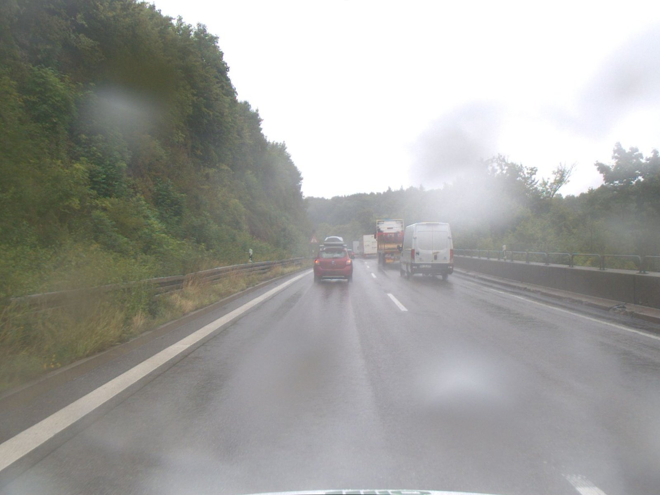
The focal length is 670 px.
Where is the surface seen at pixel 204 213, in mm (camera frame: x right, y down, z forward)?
(-7663, -1994, 40863)

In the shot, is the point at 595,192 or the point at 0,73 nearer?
the point at 0,73

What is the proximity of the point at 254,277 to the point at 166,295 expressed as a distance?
14298mm

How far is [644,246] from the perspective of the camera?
125ft

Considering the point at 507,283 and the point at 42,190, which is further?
the point at 507,283

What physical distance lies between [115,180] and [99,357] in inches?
663

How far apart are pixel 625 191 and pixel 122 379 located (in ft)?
118

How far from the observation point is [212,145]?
5544cm

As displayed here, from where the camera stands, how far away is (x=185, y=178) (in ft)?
128

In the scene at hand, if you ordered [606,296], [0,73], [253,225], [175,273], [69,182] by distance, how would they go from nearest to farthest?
[175,273] < [606,296] < [69,182] < [0,73] < [253,225]

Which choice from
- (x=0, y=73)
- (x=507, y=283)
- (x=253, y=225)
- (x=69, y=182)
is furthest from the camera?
(x=253, y=225)

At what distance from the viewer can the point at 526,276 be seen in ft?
83.3

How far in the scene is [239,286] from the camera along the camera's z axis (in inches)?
868

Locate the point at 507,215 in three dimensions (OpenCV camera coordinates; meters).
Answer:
(14.55, -2.49, 54.34)

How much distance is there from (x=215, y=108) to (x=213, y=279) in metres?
34.4

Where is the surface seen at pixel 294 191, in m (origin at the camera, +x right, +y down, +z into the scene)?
(-4.27, -6.40, 79.47)

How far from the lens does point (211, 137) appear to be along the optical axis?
53.7 m

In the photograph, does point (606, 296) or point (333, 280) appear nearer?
point (606, 296)

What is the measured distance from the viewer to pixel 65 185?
1717 centimetres

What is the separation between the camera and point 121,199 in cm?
2455

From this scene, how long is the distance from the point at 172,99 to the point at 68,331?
3337cm

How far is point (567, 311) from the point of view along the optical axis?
15.5m

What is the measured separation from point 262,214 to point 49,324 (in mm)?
67125
